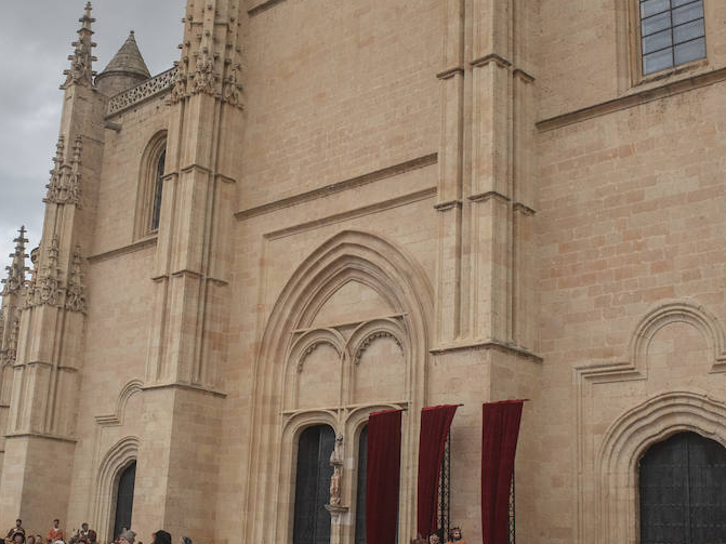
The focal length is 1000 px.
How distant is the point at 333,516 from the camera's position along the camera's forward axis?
60.4ft

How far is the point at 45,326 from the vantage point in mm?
24579

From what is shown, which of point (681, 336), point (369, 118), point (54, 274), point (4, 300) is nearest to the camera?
point (681, 336)

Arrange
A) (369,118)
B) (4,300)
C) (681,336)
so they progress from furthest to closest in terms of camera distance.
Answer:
(4,300), (369,118), (681,336)

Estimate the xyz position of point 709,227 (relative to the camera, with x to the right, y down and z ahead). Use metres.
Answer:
(5.10, -0.65, 15.42)

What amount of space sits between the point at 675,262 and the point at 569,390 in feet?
8.39

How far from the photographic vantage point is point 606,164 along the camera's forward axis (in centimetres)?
1686

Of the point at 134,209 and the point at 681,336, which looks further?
the point at 134,209

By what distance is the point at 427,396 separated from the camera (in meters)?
17.6

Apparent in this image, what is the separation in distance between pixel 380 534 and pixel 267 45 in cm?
1166

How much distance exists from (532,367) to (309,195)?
21.1ft

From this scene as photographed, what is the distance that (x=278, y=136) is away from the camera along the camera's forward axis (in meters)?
22.0

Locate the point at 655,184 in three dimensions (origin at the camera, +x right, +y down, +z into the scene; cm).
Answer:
(452, -136, 1616)

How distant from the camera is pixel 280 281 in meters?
20.7

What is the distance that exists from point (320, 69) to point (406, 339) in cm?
662

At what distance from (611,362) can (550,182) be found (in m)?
3.40

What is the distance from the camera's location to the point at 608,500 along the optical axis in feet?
50.4

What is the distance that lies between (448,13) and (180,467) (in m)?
10.0

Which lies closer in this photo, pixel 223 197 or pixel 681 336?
pixel 681 336

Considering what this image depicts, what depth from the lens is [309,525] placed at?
19.2 meters

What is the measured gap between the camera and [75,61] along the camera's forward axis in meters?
26.8

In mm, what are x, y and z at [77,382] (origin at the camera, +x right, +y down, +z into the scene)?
(-7231, 2796, 24666)

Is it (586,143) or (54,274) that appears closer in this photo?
(586,143)
